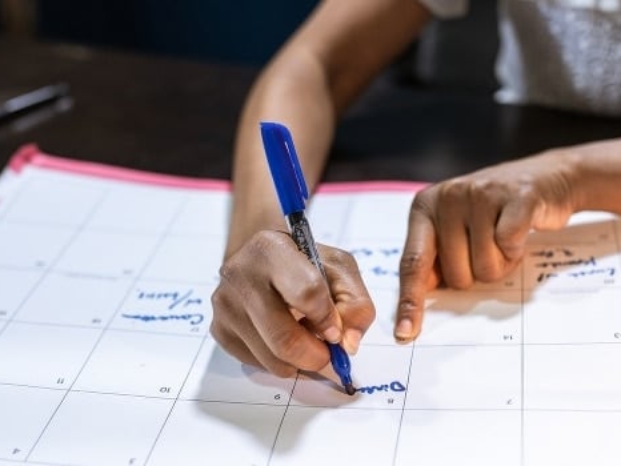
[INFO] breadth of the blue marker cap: 1.5 centimeters.
